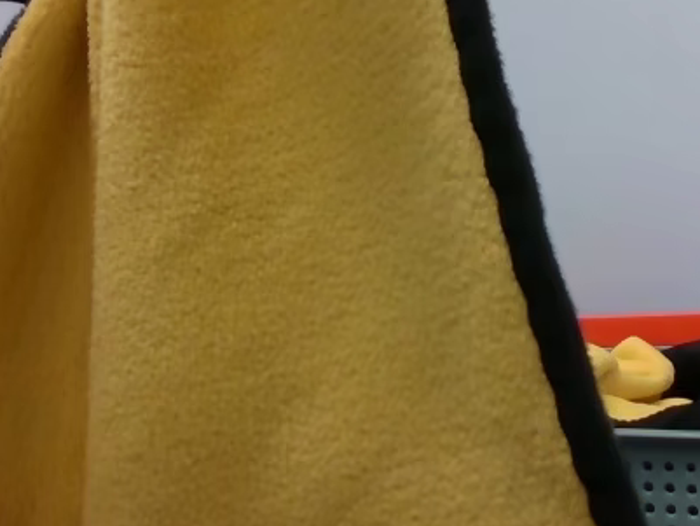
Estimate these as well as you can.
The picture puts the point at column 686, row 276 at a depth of 32 inches.
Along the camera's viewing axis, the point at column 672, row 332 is 29 inches out.
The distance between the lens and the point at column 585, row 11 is 30 inches.
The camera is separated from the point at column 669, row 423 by 19 inches.
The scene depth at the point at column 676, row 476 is 19 inches.
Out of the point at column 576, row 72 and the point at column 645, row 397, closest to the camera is the point at column 645, row 397.
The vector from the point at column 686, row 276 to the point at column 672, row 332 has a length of 3 inches.
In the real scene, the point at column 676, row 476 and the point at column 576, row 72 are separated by 15 inches, point to point.
